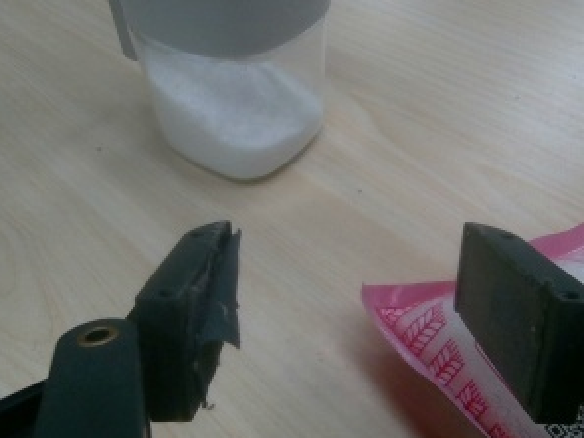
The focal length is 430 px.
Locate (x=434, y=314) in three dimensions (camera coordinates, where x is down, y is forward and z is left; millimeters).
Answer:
(31, 140, -47)

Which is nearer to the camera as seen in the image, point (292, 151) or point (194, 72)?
point (194, 72)

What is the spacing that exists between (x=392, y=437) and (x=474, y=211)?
110 mm

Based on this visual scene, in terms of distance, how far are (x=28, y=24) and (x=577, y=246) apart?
375mm

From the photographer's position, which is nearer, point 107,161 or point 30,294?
point 30,294

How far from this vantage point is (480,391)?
124 mm

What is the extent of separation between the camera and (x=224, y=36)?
152mm

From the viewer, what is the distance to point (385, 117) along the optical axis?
246 mm

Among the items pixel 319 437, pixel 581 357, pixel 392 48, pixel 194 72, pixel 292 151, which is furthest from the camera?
pixel 392 48

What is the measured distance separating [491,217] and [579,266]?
6.7 centimetres

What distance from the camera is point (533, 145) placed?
229 mm

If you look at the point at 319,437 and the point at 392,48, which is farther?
the point at 392,48

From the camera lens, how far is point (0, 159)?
0.756 feet

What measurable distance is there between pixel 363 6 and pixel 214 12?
0.227m

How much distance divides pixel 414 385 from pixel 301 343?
0.043 m

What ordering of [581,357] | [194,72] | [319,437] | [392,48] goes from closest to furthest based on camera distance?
1. [581,357]
2. [319,437]
3. [194,72]
4. [392,48]

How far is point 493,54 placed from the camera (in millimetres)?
288

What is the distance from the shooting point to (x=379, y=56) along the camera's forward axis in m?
0.288

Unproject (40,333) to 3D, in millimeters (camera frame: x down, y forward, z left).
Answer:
(44, 168, 97)

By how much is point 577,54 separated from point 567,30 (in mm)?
34

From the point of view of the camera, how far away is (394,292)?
153 millimetres

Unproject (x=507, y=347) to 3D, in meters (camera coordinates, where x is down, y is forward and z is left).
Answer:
(0.024, 0.079, -0.041)

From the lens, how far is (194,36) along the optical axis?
15.4cm
